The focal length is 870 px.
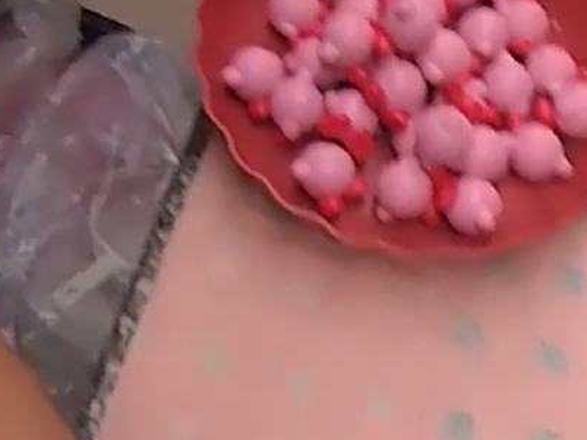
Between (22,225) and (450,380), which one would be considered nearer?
(450,380)

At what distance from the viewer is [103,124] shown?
1102 millimetres

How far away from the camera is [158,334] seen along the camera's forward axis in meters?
0.434

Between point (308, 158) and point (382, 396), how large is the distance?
0.126 meters

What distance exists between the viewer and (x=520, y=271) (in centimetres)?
45.8

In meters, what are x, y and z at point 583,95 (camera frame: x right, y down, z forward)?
(0.160, -0.069, 0.472)

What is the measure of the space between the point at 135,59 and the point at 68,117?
111mm

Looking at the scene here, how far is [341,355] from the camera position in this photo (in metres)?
0.437

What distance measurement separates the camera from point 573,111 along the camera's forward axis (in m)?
0.466

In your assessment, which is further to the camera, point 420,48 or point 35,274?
point 35,274

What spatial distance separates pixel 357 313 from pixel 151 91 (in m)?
0.733

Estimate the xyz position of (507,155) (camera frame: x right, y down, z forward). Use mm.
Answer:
(115, -35, 464)

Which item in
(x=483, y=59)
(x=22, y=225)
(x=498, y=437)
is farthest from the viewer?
(x=22, y=225)

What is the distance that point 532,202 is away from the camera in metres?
0.475

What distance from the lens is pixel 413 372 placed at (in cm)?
43.6

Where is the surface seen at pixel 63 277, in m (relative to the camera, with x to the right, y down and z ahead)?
(-0.264, 0.064, 1.009)

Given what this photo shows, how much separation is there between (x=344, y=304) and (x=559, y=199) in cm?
13.5

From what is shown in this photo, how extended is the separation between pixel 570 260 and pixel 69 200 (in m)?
0.691

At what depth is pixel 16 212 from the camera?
38.44 inches

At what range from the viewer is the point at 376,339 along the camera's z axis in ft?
1.444

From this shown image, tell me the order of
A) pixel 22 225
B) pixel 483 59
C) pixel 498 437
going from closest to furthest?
pixel 498 437 < pixel 483 59 < pixel 22 225

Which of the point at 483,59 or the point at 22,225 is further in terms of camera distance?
the point at 22,225

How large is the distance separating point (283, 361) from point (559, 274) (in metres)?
0.153
